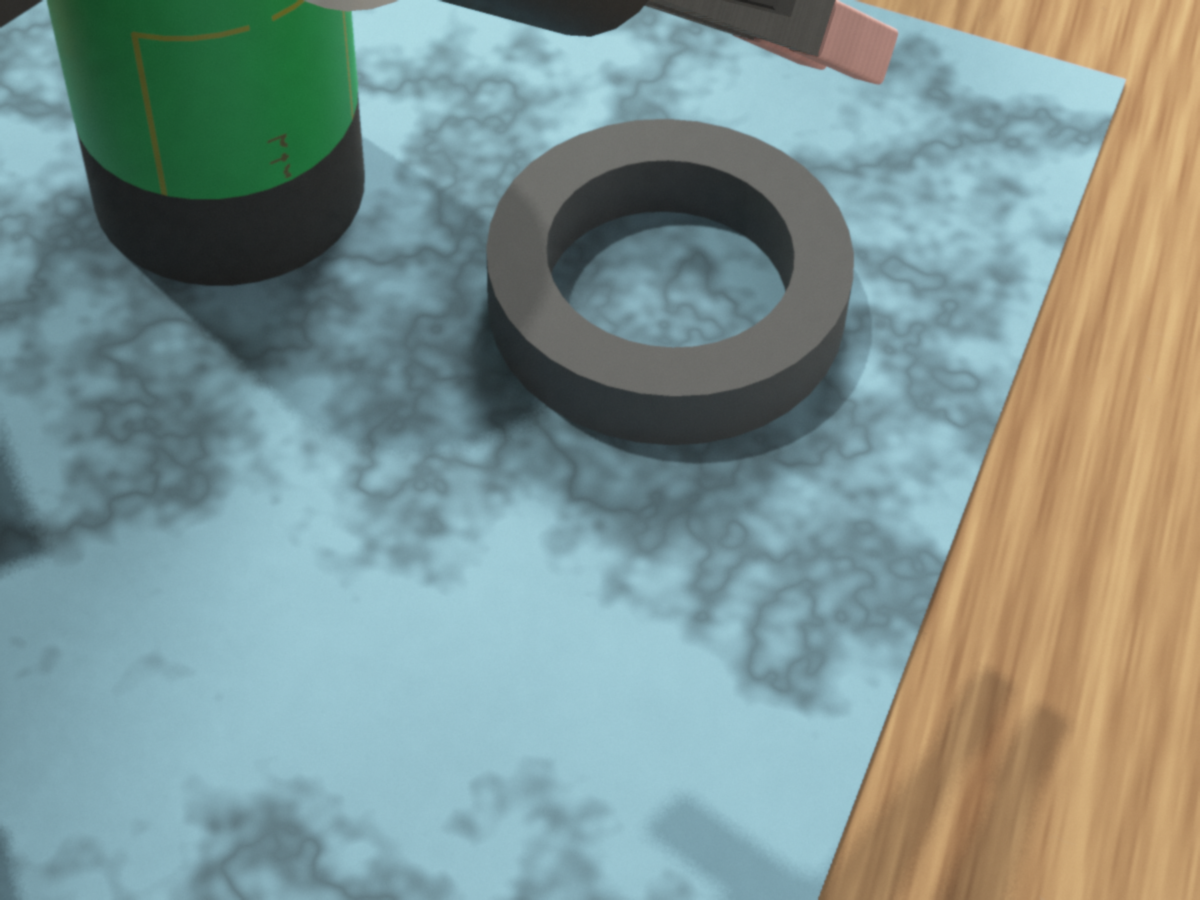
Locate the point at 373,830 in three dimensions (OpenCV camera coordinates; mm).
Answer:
(-60, 101, 594)

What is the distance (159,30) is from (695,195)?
186mm

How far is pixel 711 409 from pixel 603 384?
3.3 cm

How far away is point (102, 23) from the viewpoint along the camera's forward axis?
2.040ft

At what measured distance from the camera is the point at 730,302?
0.706 m

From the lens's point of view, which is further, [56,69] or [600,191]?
[56,69]

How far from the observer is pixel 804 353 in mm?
663

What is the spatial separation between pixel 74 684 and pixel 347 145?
18.9cm

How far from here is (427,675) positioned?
2.042 ft

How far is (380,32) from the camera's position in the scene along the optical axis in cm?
77.4

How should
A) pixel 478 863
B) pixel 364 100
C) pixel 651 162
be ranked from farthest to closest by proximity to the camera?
pixel 364 100 → pixel 651 162 → pixel 478 863

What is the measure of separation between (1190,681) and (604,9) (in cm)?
32.5

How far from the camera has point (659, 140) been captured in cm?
71.4

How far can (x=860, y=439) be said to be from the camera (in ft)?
2.215

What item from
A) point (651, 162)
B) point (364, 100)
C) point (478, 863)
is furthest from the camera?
point (364, 100)

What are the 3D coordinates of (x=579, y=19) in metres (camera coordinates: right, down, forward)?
(-0.004, -0.075, 0.390)

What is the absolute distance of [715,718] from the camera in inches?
24.28

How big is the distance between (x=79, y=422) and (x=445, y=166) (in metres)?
0.150

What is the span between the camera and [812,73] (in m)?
0.768

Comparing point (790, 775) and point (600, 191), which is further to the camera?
point (600, 191)

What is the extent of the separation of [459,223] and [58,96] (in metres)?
0.146

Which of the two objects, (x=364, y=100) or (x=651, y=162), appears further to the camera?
(x=364, y=100)

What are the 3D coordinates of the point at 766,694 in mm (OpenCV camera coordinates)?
(46, 68, 622)
